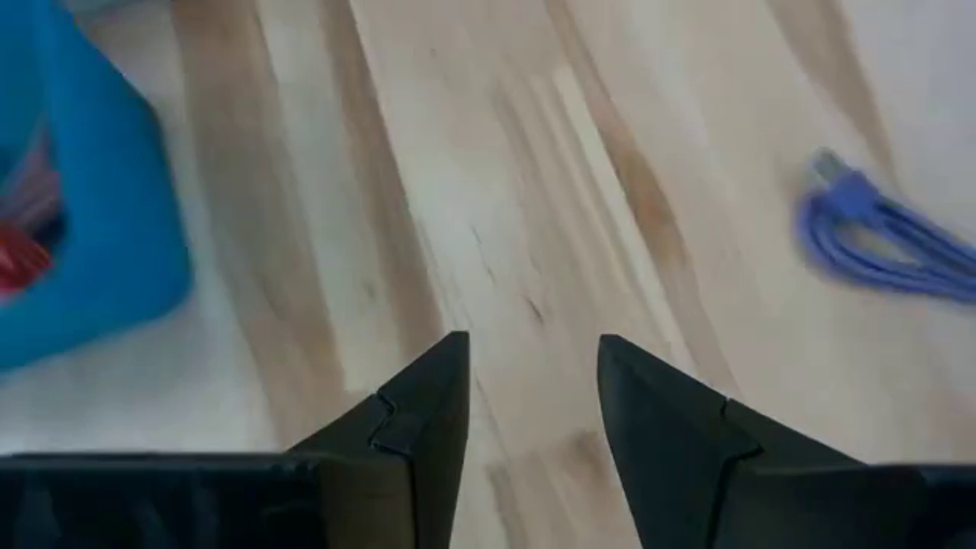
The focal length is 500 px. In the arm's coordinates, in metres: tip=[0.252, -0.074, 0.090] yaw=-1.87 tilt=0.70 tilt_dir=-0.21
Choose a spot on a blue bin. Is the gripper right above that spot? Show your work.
Blue bin: pixel (116, 281)
Where the gripper would land: (536, 404)
Offset right in the picture ≈ -0.141 m
Offset up in the picture ≈ 0.036 m
Picture right, in the arm's axes = (cos(yaw), sin(yaw)) = (cos(-1.87), sin(-1.87)) = (-0.295, -0.956)
Picture up, in the arm's axes = (-sin(yaw), cos(yaw)) = (0.956, -0.295)
Move = offset right * picture right + offset up * picture up = -0.141 * (-0.295, -0.956) + 0.036 * (0.956, -0.295) = (0.076, 0.124) m
New position = tip + move = (0.252, -0.074) + (0.076, 0.124) = (0.328, 0.050) m
Distance to move = sqrt(0.076^2 + 0.124^2) = 0.145 m
Lined up (within 0.02 m)? 0.145 >= 0.02, so no
